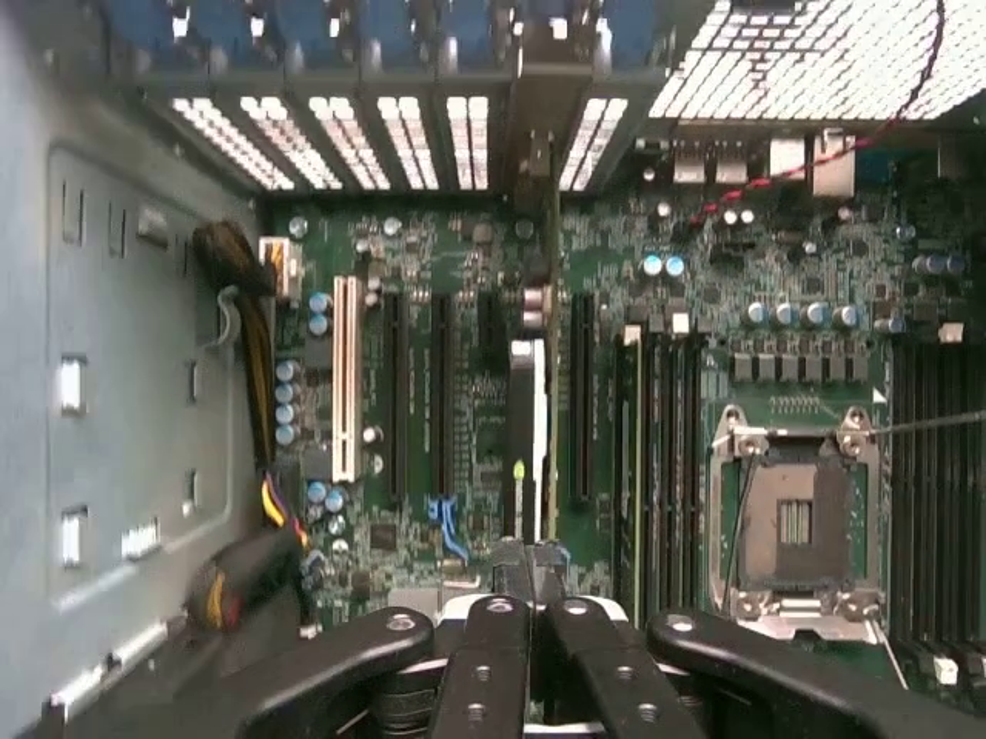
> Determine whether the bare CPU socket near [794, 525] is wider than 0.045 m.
Yes.
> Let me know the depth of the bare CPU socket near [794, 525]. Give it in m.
Estimated at 0.268 m.
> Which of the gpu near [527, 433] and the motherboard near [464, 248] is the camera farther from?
It's the motherboard.
